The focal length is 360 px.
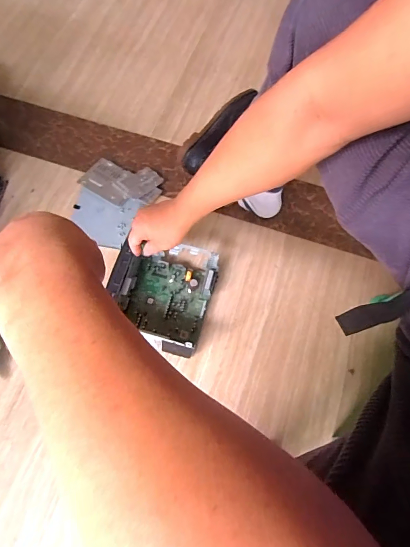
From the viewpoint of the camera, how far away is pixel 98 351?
0.482ft

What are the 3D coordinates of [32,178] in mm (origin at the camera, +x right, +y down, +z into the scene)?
(-403, -220, 828)

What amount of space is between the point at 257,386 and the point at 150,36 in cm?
98.2

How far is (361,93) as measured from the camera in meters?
0.30

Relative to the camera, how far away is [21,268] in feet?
0.59

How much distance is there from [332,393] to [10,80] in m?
1.08

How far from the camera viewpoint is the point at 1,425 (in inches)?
23.84

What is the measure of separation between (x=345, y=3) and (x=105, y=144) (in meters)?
0.65

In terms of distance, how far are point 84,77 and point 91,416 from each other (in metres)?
1.04

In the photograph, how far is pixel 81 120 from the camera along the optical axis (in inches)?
36.04

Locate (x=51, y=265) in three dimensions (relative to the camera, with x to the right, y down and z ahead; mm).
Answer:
(-78, -4, 177)

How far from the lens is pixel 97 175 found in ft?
2.71

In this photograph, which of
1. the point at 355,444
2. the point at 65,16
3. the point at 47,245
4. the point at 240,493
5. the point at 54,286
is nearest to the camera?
the point at 240,493

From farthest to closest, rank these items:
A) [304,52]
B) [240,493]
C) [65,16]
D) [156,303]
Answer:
[65,16] > [156,303] > [304,52] > [240,493]

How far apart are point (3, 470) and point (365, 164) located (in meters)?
0.71

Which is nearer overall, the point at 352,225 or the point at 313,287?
the point at 352,225

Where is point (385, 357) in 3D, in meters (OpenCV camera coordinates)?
(0.348, 0.166, 0.695)

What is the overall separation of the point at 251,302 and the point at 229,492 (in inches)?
24.26

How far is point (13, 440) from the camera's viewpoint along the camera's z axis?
1.954 ft

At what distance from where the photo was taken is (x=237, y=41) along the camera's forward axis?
3.463 feet

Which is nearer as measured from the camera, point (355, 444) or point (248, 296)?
point (355, 444)

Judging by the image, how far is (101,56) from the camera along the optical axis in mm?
977

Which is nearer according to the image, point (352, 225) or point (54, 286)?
point (54, 286)
